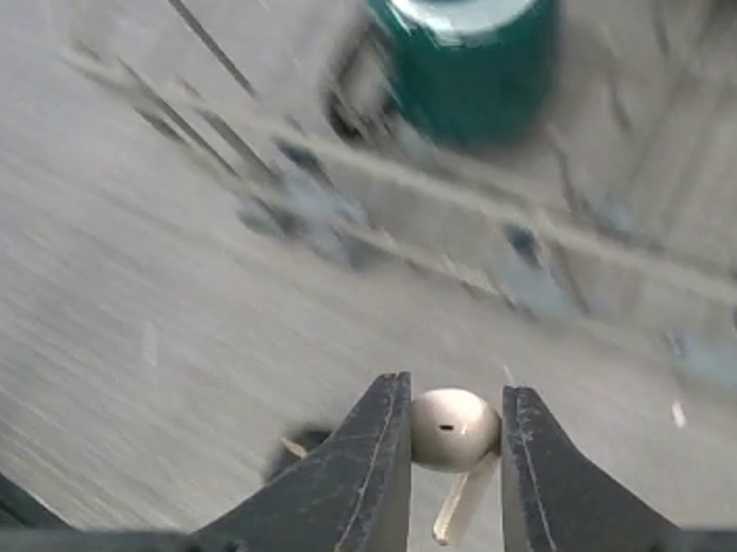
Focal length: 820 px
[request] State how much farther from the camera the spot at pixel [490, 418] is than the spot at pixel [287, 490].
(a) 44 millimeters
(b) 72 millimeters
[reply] (a)
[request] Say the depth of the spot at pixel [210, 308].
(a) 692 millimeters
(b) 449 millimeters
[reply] (b)
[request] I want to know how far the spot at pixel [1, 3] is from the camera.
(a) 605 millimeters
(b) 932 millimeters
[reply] (a)
